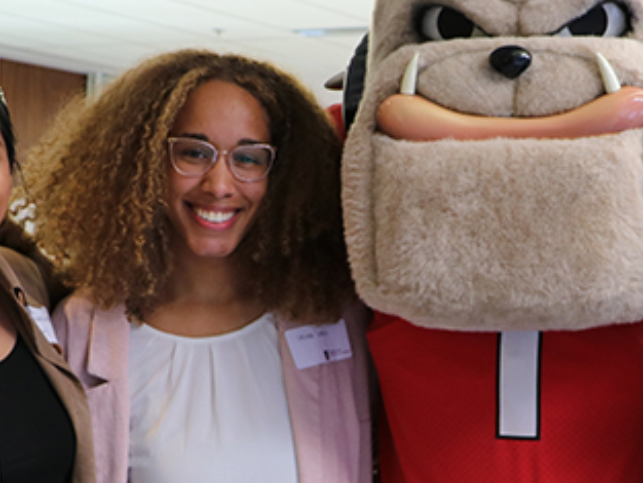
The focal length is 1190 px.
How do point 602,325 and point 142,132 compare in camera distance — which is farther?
point 142,132

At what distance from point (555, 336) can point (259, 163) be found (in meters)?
0.57

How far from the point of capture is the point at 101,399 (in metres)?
1.84

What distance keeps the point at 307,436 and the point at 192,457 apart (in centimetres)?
18

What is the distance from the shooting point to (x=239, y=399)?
185 centimetres

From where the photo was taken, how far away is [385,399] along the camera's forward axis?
6.22 feet

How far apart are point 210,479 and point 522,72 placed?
0.76 m

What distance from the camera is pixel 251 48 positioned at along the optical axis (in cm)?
1013

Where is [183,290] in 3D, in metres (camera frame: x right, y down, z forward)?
(-0.23, 0.08, 1.99)

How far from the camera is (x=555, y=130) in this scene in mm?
1548

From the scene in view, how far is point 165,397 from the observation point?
73.0 inches

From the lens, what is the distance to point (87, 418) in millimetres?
1811

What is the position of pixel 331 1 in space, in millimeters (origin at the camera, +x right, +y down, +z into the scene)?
(71, -1642, 8161)

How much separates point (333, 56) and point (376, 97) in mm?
8893

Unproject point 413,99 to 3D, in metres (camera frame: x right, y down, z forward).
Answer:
(0.13, -0.19, 1.62)

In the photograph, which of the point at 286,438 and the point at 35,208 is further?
the point at 35,208

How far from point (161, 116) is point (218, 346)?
1.27 feet

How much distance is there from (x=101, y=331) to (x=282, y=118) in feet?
1.52

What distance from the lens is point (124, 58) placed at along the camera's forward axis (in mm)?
11080

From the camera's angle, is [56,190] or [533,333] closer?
[533,333]

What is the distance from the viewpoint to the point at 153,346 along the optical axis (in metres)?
1.90
